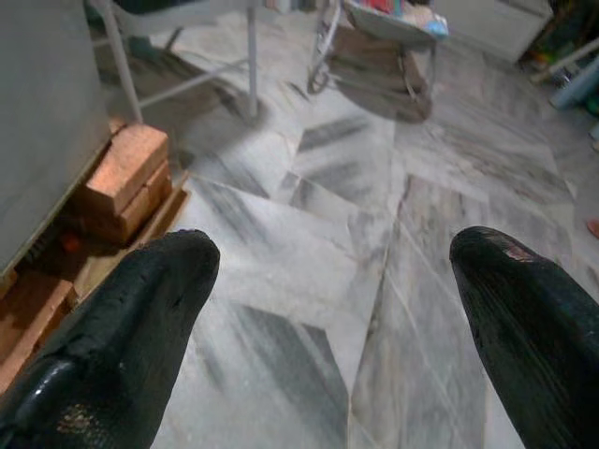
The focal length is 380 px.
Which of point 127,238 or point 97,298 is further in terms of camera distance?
point 127,238

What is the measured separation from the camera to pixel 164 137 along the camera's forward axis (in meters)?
0.825

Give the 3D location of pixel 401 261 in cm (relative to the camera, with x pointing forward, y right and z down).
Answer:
(104.7, 27.8, 11.1)

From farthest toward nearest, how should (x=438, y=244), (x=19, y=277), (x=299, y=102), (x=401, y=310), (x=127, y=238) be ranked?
1. (x=299, y=102)
2. (x=438, y=244)
3. (x=401, y=310)
4. (x=127, y=238)
5. (x=19, y=277)

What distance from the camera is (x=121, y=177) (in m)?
0.737

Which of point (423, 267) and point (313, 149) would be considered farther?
point (313, 149)

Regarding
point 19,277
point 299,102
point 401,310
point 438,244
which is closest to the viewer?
point 19,277

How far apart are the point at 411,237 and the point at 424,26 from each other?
0.812m

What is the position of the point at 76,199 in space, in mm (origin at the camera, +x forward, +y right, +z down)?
(748, -442, -43)

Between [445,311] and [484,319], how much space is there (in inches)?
38.98

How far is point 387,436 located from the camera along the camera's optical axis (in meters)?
0.781

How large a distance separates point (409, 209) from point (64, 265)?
927mm

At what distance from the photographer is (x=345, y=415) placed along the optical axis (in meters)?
0.783

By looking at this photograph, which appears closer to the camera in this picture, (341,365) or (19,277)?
(19,277)

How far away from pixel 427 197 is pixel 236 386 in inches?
32.35

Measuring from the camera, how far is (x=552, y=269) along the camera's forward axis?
0.230 ft

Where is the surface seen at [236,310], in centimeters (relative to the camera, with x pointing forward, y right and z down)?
(85.1, -14.2, 19.9)

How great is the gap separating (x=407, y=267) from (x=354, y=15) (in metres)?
0.859

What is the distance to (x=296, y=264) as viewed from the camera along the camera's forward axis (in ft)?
3.146

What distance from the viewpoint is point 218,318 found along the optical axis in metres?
0.830

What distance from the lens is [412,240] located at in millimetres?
1102

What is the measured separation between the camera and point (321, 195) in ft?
3.670

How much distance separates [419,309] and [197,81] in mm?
815
